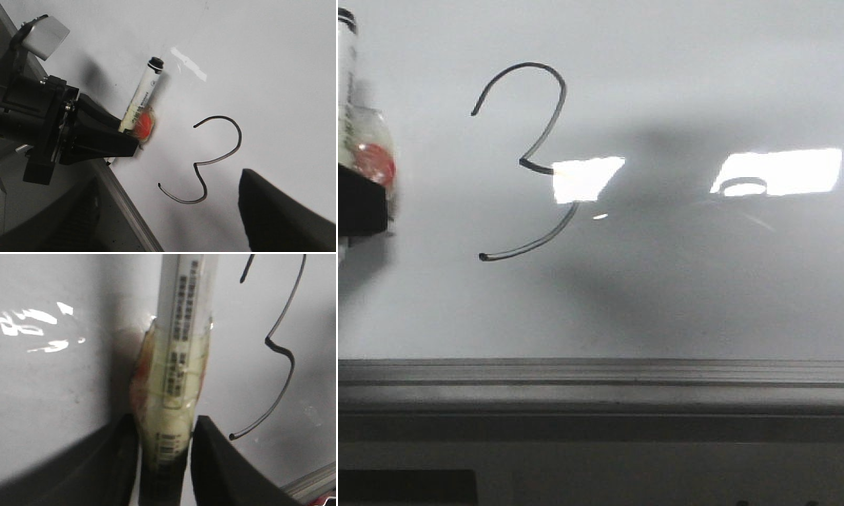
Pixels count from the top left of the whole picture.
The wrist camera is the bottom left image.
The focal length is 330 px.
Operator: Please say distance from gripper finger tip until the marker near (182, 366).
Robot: 45 mm
